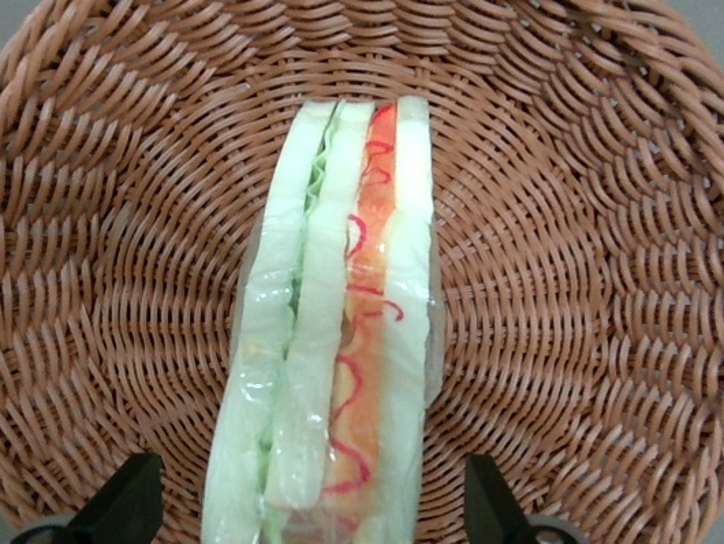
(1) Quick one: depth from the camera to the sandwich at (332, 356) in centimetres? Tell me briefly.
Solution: Estimated at 12.6 cm.
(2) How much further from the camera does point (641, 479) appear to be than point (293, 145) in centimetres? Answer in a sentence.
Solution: Depth difference is 2.8 cm.
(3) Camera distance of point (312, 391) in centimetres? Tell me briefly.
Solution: Roughly 12.1 cm.
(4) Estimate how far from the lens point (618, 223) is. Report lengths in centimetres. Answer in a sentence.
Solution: It's 20.6 cm away.
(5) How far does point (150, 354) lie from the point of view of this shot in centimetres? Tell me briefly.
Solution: 22.8 cm or so.
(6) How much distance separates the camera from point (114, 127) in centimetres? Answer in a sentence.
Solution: The depth is 20.1 cm.
